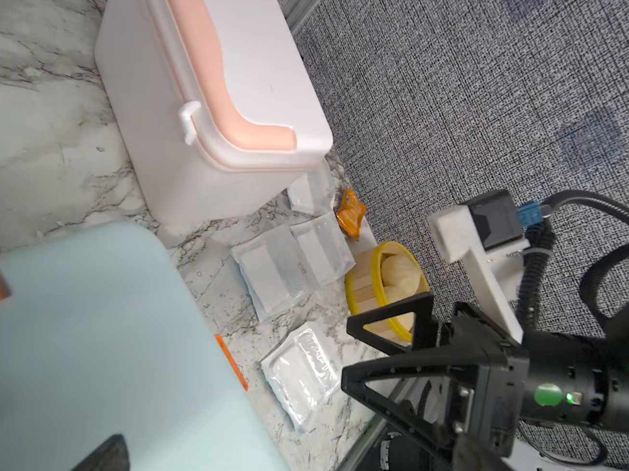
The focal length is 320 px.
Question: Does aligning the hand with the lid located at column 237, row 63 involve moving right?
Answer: No.

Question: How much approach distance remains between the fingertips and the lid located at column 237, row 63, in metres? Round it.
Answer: ~0.24 m.

